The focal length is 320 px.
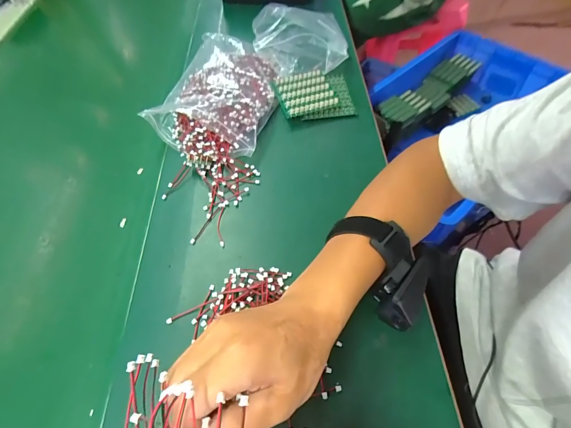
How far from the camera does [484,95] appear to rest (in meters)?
1.03

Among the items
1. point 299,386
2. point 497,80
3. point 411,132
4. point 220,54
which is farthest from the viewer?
point 497,80

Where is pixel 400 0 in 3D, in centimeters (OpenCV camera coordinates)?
(38.7, -71.9, 103.3)

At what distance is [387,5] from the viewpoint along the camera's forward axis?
3.450 feet

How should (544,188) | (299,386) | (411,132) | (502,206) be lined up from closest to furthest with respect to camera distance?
(299,386) → (544,188) → (502,206) → (411,132)

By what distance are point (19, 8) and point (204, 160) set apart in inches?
29.68

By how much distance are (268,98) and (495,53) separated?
92.4 centimetres

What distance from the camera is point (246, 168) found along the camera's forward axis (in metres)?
0.41

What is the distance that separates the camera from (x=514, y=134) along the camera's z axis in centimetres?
25.9

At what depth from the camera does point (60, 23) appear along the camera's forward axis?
35.60 inches

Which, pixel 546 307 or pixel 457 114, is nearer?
pixel 546 307

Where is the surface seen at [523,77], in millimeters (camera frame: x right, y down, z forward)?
(755, -434, 981)

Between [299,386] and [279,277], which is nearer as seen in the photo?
[299,386]

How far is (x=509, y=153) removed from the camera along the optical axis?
26.0cm

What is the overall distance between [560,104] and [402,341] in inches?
9.16

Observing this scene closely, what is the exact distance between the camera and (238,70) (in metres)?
0.47

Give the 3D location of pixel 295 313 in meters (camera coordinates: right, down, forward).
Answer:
(0.007, 0.070, 0.229)

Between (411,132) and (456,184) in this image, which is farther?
(411,132)

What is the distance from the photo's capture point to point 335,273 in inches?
10.05

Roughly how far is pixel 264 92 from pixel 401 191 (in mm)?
253

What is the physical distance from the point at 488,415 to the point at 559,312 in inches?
7.92

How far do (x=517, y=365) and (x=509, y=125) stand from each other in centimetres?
24.5

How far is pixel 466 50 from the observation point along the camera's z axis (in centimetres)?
102.4
